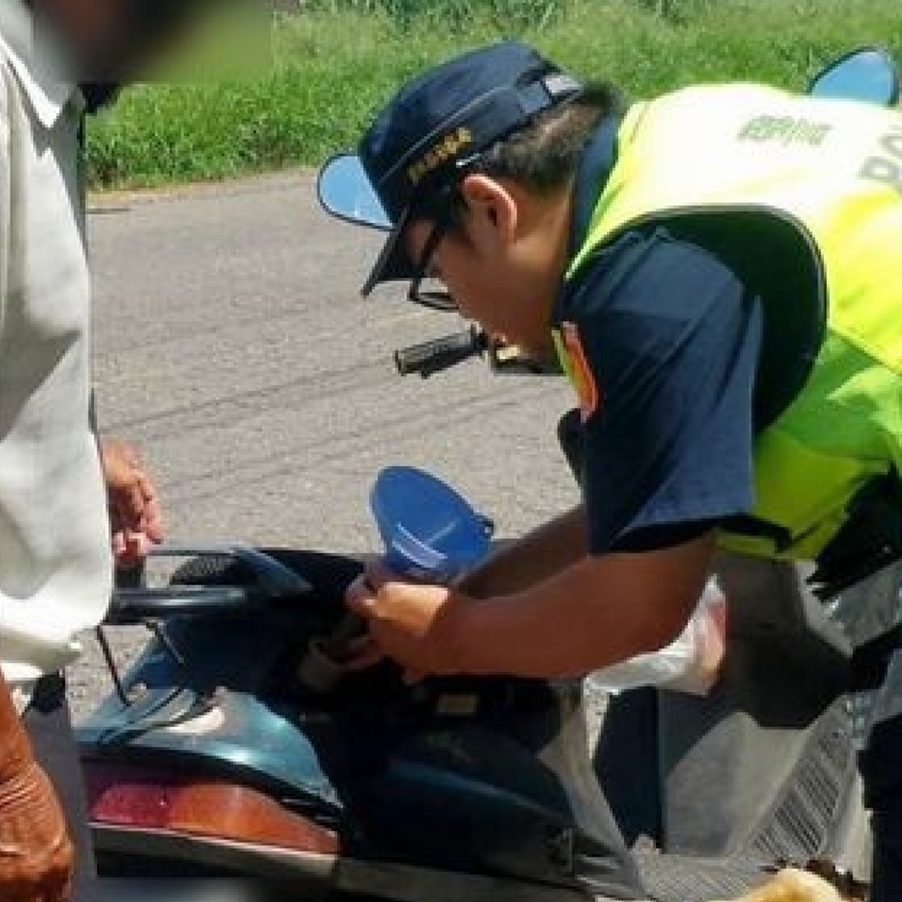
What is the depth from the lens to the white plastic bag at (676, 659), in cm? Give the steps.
Edges: (592, 691), (720, 587)
Actual span across the line of sight ≈ 24.3 cm
Apparent span = √((720 − 592)² + (691 − 587)²) = 165 px
Focal length ≈ 2330 px
Depth = focal length × actual span / apparent span = 2330 × 24.3 / 165 = 343.1 cm
